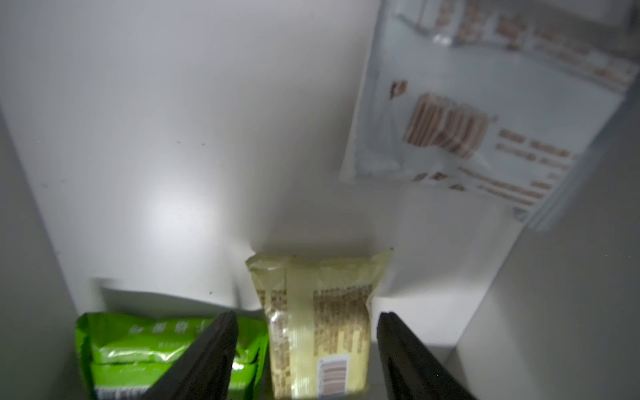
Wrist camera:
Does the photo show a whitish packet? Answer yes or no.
Yes.
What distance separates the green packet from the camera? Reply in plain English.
Roughly 8.8 cm.
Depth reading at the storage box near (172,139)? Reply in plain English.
Around 7.1 cm.
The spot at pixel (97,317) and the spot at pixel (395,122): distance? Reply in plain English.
Somewhere around 13.3 cm.
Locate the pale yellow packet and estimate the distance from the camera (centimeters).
(322,276), 8.1 cm
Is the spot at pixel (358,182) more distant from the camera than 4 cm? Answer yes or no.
Yes.
